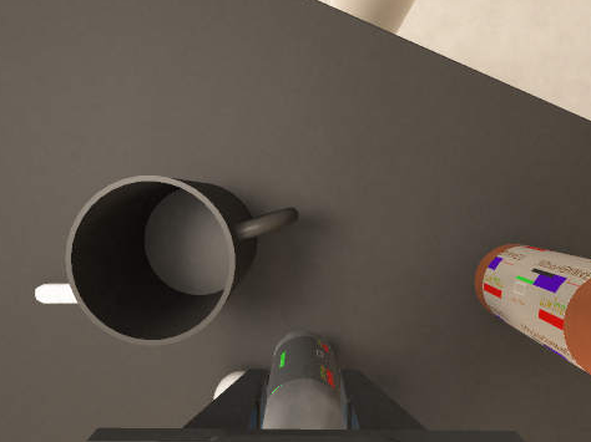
i need the depth for the bottle at pixel (303, 385)
A rough figure will do.
roughly 24 cm
Camera-to-USB stick at pixel (55, 294) range? A rough figure will do.
roughly 33 cm
How far does the bottle at pixel (303, 385) sit from point (323, 213)? A rough figure will do.
roughly 14 cm
